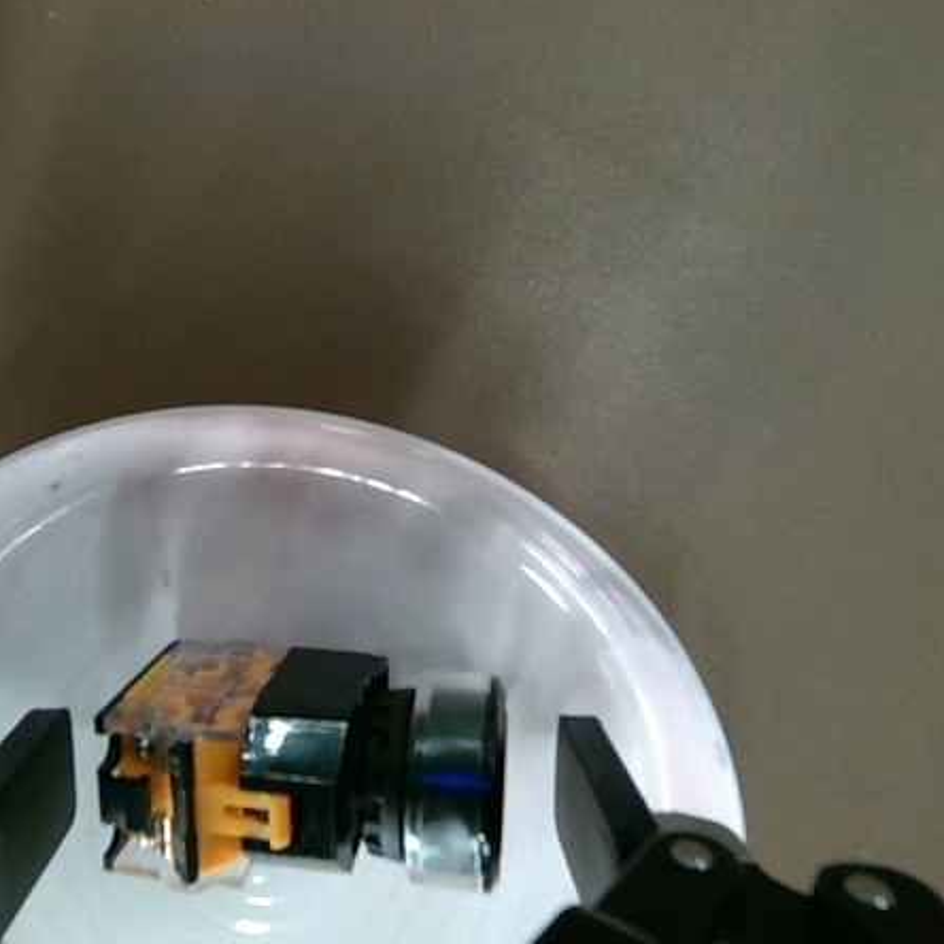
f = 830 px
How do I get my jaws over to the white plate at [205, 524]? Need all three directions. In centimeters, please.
2.3 cm to the left, then 4.3 cm up, then 0.2 cm forward

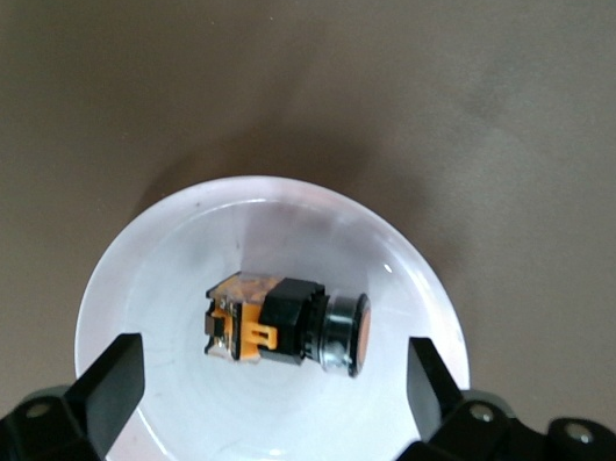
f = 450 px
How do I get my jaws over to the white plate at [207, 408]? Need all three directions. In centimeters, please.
4.1 cm to the left, then 6.3 cm down, then 5.9 cm forward

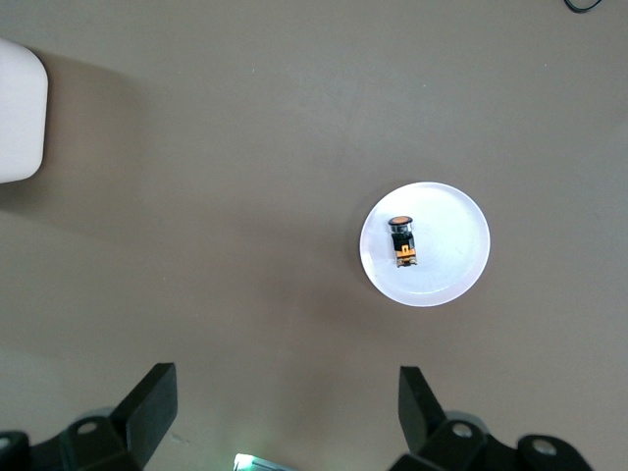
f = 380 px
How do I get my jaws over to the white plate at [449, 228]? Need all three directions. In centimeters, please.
21.0 cm to the right, then 2.7 cm up, then 39.5 cm forward

